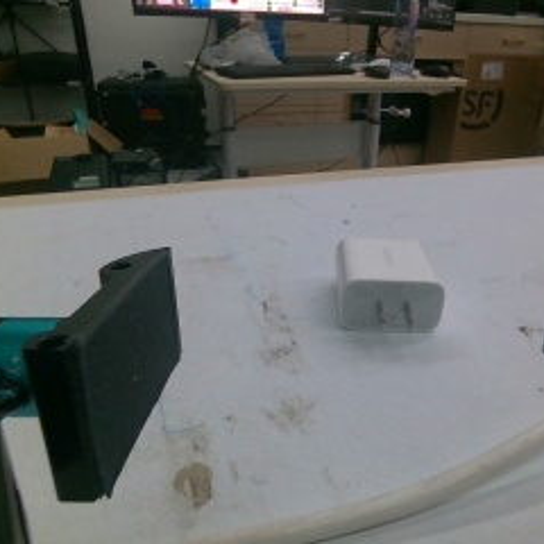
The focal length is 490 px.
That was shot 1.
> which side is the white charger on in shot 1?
right
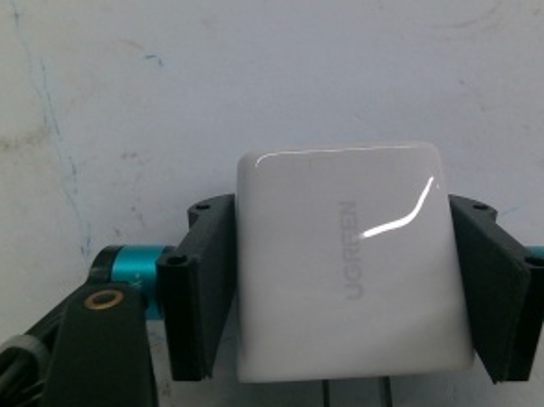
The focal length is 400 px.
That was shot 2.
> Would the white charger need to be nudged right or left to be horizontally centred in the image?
left
